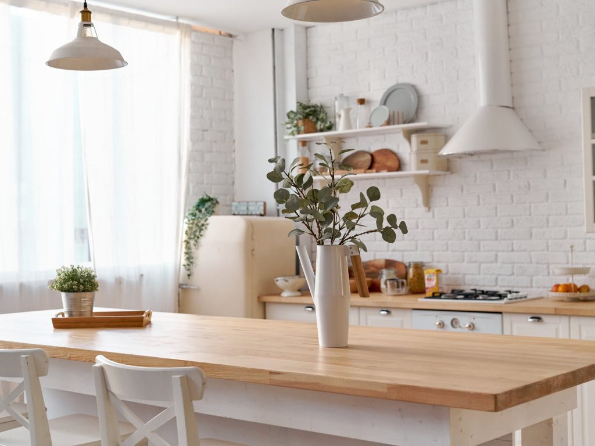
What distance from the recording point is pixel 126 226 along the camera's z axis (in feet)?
17.9

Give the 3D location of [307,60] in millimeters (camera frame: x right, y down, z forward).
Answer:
(82, -1310, 6133)

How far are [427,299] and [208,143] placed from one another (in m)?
2.41

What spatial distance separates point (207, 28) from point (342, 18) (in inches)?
142

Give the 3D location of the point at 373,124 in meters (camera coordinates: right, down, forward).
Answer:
(0.56, -0.72, 5.55)

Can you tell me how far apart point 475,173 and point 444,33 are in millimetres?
1024

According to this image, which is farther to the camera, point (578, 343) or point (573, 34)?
point (573, 34)

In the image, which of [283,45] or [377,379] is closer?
[377,379]

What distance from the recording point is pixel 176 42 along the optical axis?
5.86 meters

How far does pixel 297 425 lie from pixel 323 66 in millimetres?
4271

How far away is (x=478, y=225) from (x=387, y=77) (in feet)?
4.29

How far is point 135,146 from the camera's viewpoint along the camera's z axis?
18.2ft

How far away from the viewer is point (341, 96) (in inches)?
225

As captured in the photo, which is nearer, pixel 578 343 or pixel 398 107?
pixel 578 343

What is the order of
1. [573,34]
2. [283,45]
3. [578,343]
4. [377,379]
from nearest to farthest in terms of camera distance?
[377,379] → [578,343] → [573,34] → [283,45]

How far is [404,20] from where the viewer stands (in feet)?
18.3

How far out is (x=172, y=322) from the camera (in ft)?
10.9

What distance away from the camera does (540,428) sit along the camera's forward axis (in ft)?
7.92

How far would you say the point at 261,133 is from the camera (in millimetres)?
6246

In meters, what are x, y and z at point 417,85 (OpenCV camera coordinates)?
(0.87, -1.00, 5.51)

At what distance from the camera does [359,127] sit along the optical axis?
5684 millimetres

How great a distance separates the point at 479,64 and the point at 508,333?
1.81 metres

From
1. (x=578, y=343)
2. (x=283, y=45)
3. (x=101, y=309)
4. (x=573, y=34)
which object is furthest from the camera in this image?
(x=283, y=45)
